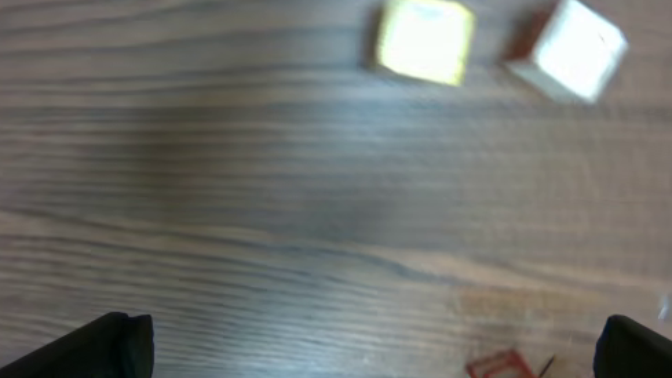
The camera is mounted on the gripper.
Prompt: Tell me how much farther the gripper must advance to line up with the yellow-faced cube at column 427, row 26. A rough figure will do.
Response: Roughly 109 mm.

Prompt: Align with the white cube at column 570, row 57: left or right?
Response: Right.

Prompt: Lining up with the yellow-faced cube at column 427, row 26 — what's the left/right and up/down move for the gripper? A rough figure will do.
Response: 28 mm right; 50 mm up.

Prompt: Gripper-frame vertical error to the white cube at column 570, row 57? A rough figure will do.
Response: 37 mm up.

Prompt: Teleop check — nudging the hand 60 mm forward, would it still be short of the white cube at column 570, row 57? Answer yes or no.
Response: Yes.

